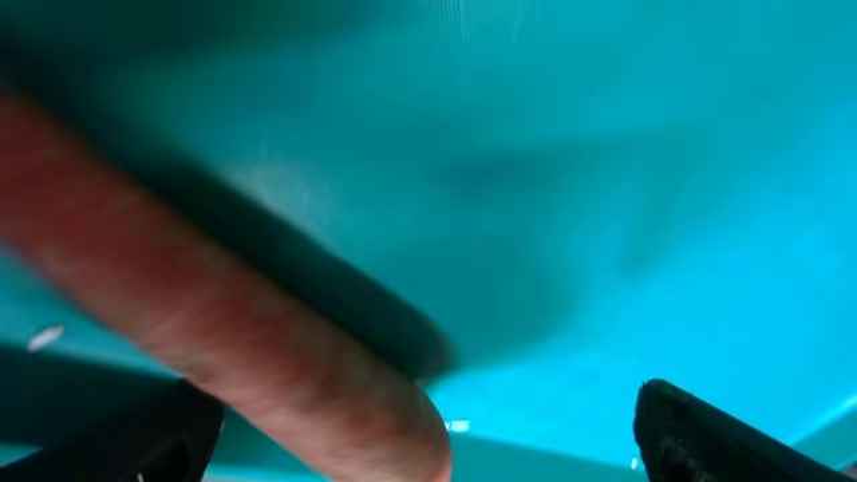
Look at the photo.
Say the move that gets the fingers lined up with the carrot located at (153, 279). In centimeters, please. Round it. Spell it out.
four centimetres to the left; four centimetres up
